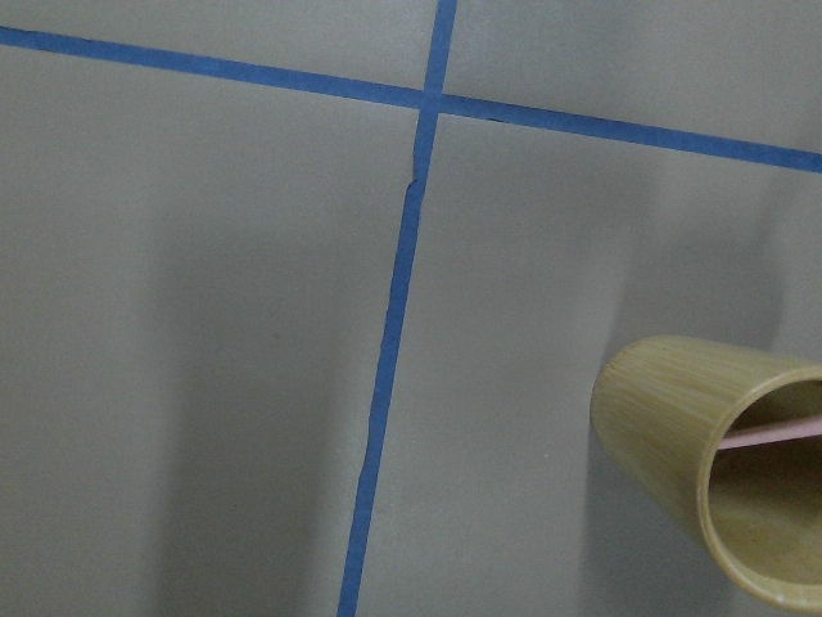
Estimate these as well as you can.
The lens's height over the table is thirty-two centimetres.
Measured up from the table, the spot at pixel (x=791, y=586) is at twelve centimetres.
